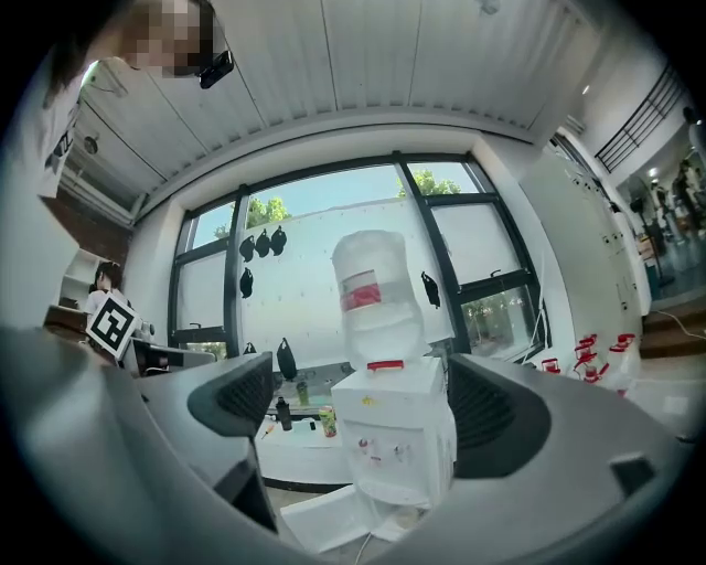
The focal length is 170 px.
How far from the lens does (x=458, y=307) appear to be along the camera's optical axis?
3.673 ft

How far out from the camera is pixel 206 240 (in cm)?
157.9

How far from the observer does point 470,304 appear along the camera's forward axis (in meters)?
1.200

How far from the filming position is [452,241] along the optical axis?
51.23 inches

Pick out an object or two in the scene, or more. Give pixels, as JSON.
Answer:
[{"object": "dispenser", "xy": [396, 436]}]

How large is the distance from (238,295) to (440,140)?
8.559ft

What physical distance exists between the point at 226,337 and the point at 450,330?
1.799 m

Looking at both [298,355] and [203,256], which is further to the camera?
[203,256]

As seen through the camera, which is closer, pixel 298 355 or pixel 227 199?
pixel 298 355

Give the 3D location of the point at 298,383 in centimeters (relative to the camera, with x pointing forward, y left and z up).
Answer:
(111.9, 42.0, -80.5)

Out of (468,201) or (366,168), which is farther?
(366,168)

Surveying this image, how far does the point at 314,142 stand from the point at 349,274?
1586mm

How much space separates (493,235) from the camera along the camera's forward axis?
1.297 meters

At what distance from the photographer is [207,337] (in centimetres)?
120.4

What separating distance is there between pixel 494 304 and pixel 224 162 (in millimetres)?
3064

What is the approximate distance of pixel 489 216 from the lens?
1353 mm

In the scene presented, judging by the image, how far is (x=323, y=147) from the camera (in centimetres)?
142.3

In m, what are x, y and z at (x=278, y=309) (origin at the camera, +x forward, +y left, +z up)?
(1.280, 0.609, -0.255)
